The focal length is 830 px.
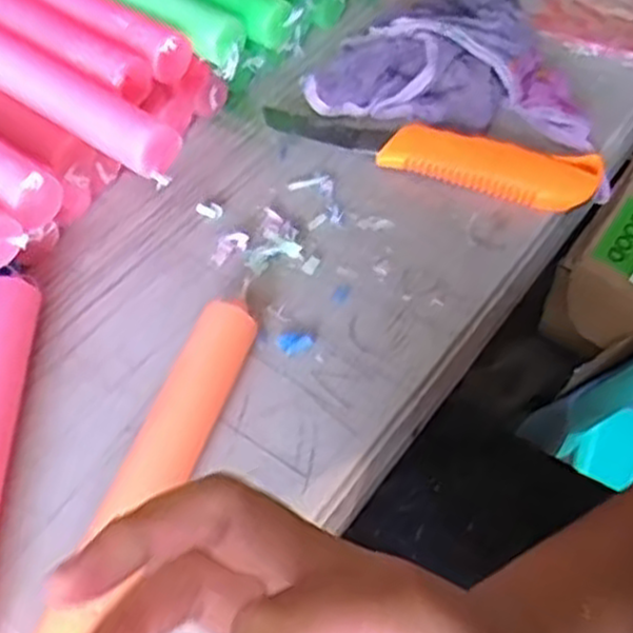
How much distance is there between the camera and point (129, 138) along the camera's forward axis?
420 mm

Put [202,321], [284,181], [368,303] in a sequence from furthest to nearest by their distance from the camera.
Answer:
1. [284,181]
2. [368,303]
3. [202,321]

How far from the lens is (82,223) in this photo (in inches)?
19.00

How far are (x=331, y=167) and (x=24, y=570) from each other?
0.27m

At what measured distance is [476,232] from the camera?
0.47 metres

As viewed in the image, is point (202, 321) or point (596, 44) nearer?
point (202, 321)

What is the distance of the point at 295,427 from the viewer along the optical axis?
40.4 centimetres

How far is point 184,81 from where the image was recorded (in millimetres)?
498

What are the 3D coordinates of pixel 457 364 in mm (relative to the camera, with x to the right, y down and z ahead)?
(75, 26, 436)

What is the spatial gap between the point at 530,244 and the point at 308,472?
187mm

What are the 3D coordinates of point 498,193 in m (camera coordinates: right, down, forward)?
(0.106, -0.072, 0.478)

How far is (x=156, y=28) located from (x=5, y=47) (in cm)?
8.3

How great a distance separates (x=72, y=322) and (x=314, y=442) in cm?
14.6

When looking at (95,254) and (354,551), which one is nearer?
(354,551)

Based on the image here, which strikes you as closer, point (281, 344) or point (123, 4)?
point (281, 344)

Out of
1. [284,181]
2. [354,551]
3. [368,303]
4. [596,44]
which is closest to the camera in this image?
[354,551]

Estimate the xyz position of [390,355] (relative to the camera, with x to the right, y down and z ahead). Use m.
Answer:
(0.038, 0.020, 0.428)

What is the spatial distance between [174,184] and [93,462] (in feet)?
0.58

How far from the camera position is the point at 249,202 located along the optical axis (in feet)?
1.60

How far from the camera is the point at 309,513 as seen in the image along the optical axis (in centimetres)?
39.6

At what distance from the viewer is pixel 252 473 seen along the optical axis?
394 mm

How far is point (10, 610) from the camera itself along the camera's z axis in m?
0.36

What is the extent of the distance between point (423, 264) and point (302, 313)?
0.242ft
